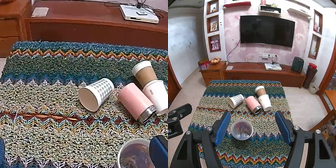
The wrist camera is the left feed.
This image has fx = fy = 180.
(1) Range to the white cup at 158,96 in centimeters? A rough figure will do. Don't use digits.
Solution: forty-seven centimetres
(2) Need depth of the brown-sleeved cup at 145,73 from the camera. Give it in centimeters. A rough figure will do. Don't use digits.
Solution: fifty-three centimetres
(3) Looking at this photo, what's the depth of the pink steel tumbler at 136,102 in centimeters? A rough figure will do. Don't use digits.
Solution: forty-six centimetres
